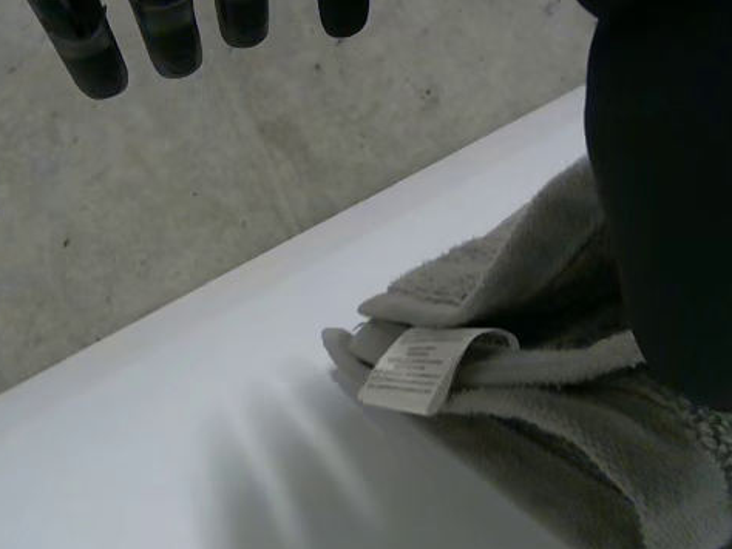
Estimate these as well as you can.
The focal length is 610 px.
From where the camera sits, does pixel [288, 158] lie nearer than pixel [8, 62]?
no

